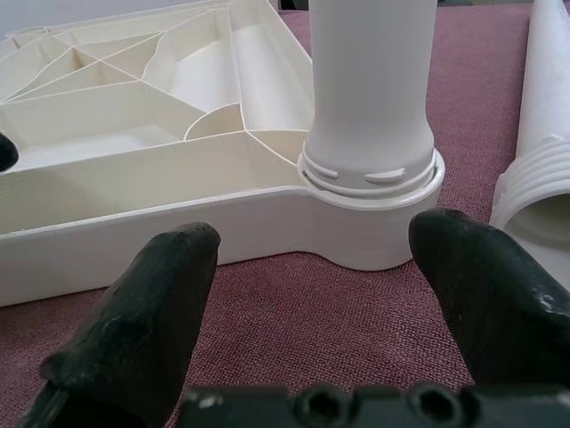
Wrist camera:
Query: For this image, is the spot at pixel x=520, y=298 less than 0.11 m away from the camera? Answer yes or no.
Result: Yes.
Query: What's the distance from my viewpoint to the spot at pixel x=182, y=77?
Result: 0.325 m.
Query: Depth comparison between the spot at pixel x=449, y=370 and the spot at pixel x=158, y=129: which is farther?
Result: The spot at pixel x=158, y=129.
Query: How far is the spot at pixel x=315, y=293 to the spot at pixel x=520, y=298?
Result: 0.085 m.
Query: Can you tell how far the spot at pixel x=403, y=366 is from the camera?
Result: 0.115 m.
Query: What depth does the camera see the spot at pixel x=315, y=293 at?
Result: 0.140 m.
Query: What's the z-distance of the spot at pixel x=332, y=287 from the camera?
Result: 0.142 m.
